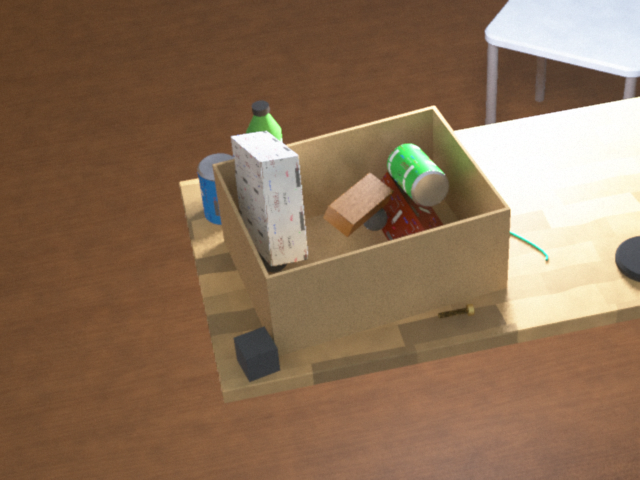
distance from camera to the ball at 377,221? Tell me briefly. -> The camera is 2.08 metres from the ball at 377,221.
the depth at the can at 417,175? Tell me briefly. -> Looks like 2.02 metres.
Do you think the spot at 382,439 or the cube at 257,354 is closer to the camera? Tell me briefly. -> Looks like the cube at 257,354.
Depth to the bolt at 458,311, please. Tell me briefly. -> Its depth is about 2.00 metres.
